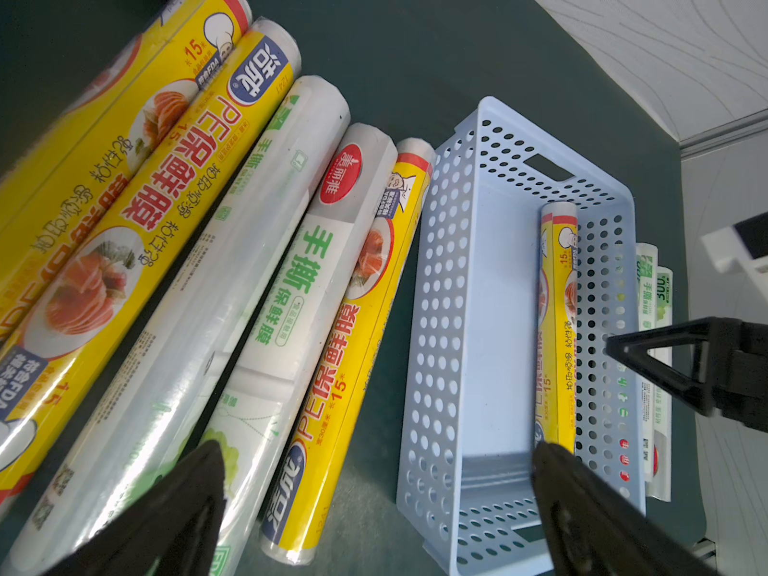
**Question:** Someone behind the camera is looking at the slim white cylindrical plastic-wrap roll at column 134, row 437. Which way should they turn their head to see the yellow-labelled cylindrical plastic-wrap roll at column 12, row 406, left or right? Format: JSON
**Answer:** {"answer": "left"}

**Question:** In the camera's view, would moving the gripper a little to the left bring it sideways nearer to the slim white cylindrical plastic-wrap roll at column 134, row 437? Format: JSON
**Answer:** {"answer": "yes"}

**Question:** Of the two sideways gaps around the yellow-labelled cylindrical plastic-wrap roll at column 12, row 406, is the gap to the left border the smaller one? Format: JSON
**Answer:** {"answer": "yes"}

